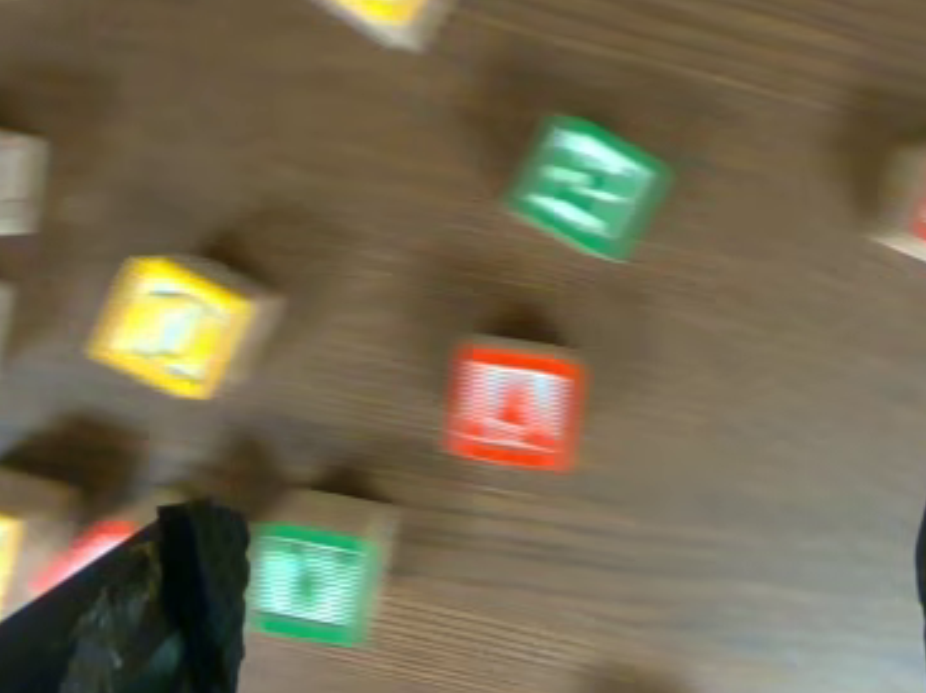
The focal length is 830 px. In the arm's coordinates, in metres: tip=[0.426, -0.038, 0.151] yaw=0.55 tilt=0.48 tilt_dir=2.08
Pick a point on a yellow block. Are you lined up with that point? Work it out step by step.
Yellow block: at (175, 322)
Where the gripper would land: (542, 386)
Error right in the picture ≈ -0.100 m
Error up in the picture ≈ 0.017 m
Picture right, in the arm's axes = (cos(yaw), sin(yaw)) = (cos(0.55), sin(0.55)) = (0.853, 0.523)
Picture up, in the arm's axes = (-sin(yaw), cos(yaw)) = (-0.523, 0.853)
Move = error right · picture right + error up · picture up = -0.100 · (0.853, 0.523) + 0.017 · (-0.523, 0.853) = (-0.094, -0.038) m
Goal = tip + move = (0.426, -0.038) + (-0.094, -0.038) = (0.332, -0.076) m
Distance to move = √((-0.094)² + (-0.038)²) = 0.101 m
Lined up (within 0.02 m)? 0.101 ≥ 0.02, so no
